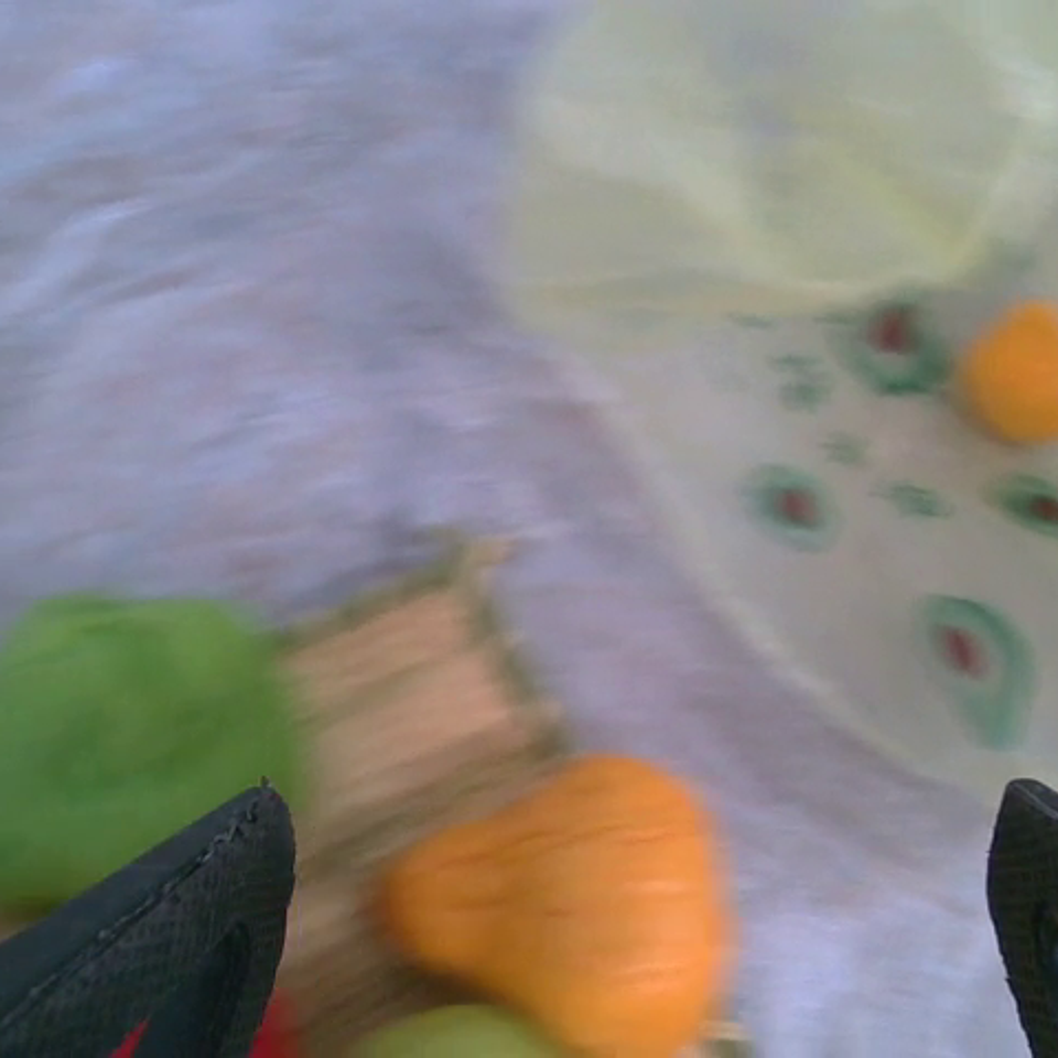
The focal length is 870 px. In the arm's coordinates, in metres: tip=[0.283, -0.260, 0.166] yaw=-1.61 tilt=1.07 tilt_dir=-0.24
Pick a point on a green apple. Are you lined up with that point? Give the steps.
Green apple: at (104, 739)
Spot straight below the gripper: (468, 947)
Error right in the picture ≈ -0.075 m
Error up in the picture ≈ 0.029 m
Picture right, in the arm's axes = (cos(yaw), sin(yaw)) = (cos(-1.61), sin(-1.61)) = (-0.039, -0.999)
Picture up, in the arm's axes = (-sin(yaw), cos(yaw)) = (0.999, -0.039)
Move = error right · picture right + error up · picture up = -0.075 · (-0.039, -0.999) + 0.029 · (0.999, -0.039) = (0.032, 0.074) m
New position = tip + move = (0.283, -0.260) + (0.032, 0.074) = (0.315, -0.186) m
Distance to move = √(0.032² + 0.074²) = 0.081 m
Lined up (within 0.02 m)? 0.081 ≥ 0.02, so no
